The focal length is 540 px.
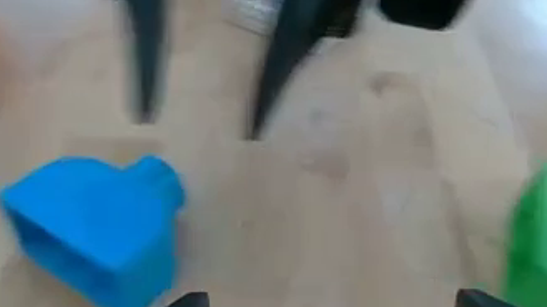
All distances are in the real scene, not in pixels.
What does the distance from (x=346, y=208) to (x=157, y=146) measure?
0.332ft

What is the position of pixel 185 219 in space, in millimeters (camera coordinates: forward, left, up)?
(236, 39, -30)

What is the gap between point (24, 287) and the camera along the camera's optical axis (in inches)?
8.07

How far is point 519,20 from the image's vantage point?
1.297ft

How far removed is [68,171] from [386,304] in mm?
131

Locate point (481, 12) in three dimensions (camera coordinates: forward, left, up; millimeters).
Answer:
(406, -152, 103)

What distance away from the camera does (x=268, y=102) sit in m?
0.160

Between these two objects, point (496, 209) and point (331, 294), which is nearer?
point (331, 294)

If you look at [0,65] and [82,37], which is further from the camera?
[82,37]

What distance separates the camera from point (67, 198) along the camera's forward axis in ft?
0.639

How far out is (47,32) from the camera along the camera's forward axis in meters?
0.369

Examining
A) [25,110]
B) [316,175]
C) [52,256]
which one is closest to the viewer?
[52,256]

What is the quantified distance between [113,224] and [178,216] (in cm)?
5.2

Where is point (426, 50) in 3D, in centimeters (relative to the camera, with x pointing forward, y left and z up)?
(36.0, -10.0, 6.6)

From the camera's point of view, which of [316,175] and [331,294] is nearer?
[331,294]

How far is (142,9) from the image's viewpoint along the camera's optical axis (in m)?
0.164

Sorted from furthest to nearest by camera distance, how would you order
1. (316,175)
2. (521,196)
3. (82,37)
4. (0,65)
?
(82,37)
(0,65)
(316,175)
(521,196)

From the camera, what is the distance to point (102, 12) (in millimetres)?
395

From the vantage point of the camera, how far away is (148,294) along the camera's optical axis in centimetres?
19.5

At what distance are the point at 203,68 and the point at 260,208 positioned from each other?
0.126 meters

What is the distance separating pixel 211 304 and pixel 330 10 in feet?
0.374

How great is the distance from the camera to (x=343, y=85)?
12.74 inches

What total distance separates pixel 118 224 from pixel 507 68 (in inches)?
10.47
